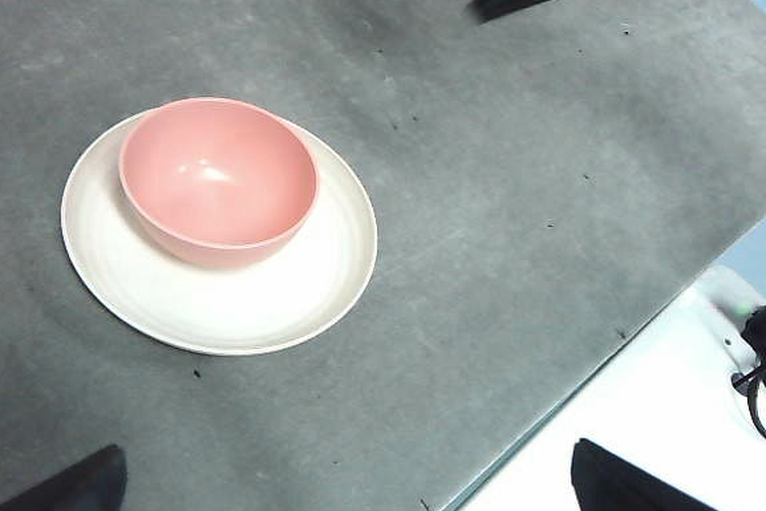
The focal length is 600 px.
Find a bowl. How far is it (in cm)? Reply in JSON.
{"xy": [218, 177], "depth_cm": 42.9}
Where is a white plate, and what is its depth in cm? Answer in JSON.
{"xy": [263, 307], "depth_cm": 39.4}
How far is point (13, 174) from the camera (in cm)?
39.6
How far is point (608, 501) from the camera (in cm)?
10.5
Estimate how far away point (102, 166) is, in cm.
40.1
